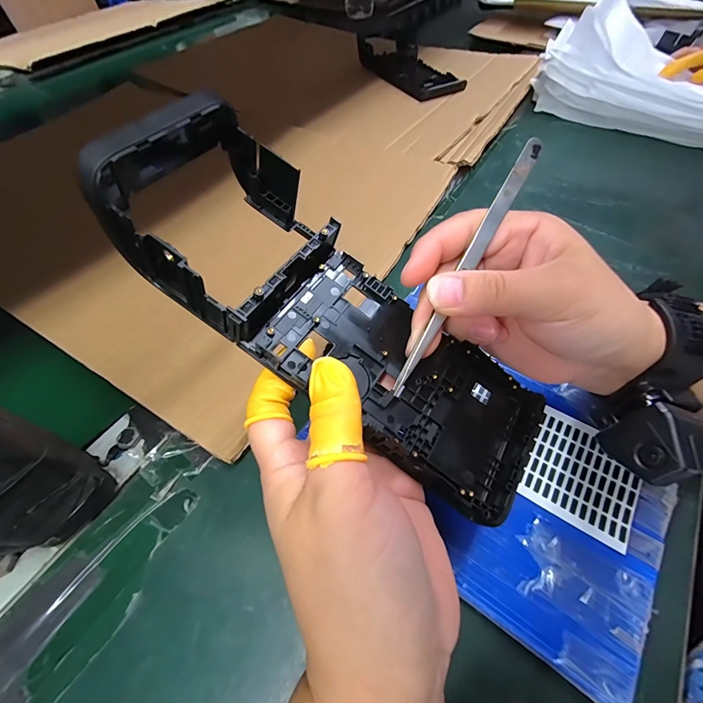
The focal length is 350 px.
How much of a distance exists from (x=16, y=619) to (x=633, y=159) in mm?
724

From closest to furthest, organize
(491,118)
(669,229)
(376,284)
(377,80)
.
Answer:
(376,284)
(669,229)
(491,118)
(377,80)

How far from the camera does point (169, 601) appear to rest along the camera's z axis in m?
0.193

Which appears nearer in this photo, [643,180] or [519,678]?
[519,678]

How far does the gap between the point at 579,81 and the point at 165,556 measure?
66.0cm

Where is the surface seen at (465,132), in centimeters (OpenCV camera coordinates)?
(14.5, -28.0, 45.1)

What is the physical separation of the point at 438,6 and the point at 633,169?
107.8cm

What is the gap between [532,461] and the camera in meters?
0.217

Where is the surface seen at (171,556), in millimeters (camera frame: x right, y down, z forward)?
(-104, 119, 206)

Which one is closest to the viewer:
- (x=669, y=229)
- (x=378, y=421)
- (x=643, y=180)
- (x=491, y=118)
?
(x=378, y=421)

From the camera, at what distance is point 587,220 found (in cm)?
36.7

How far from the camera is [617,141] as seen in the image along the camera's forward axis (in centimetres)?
48.0

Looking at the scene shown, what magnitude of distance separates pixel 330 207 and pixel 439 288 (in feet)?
0.887

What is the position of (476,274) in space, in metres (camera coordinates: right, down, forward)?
(0.053, -0.032, 0.148)

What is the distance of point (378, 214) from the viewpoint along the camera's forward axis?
0.368 m

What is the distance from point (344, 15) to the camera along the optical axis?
87.5 centimetres

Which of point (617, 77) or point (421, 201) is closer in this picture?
point (421, 201)

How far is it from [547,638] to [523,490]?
0.068m

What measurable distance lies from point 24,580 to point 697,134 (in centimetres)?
77.3

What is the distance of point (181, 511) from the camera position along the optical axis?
21.8 centimetres

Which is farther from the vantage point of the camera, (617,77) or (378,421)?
(617,77)

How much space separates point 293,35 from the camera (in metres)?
0.720

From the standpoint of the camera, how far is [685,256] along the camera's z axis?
13.13 inches
